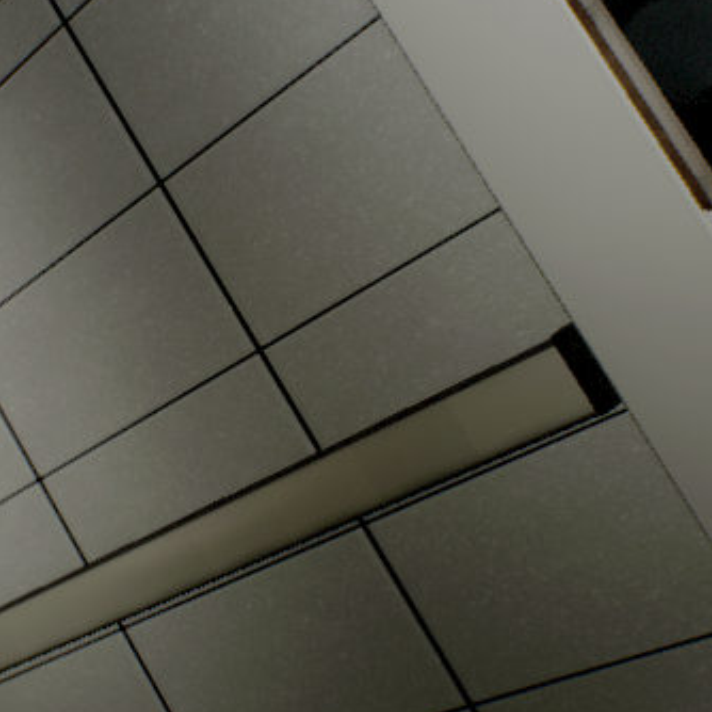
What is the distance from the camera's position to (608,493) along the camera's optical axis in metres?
1.59

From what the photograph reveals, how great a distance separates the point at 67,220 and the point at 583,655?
161 centimetres

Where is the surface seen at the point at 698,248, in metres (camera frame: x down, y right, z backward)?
(-0.21, 0.63, -1.42)

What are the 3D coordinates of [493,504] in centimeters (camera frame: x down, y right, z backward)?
(32, 29, -165)

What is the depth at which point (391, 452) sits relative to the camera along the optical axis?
1615mm

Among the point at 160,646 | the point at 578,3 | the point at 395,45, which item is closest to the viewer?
the point at 395,45

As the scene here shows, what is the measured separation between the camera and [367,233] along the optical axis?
1556 millimetres

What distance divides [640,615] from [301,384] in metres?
0.87

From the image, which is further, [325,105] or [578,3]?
[578,3]

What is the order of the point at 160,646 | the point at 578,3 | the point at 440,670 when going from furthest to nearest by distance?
1. the point at 578,3
2. the point at 160,646
3. the point at 440,670

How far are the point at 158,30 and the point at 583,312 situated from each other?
1.16 metres

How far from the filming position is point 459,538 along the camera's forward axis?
1.68 m

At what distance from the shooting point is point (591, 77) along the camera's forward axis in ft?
4.51

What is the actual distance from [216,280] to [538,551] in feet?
3.14

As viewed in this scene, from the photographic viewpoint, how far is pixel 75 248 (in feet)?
5.62

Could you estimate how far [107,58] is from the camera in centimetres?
158

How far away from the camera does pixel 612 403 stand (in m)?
1.51

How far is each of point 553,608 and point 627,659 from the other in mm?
174

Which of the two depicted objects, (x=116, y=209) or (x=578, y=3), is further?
(x=578, y=3)

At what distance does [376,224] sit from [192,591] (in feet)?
3.63

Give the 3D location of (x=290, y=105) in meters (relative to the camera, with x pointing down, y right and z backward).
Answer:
(-0.58, -0.15, -1.52)

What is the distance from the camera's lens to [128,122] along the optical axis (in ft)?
5.26

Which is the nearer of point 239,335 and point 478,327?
point 478,327
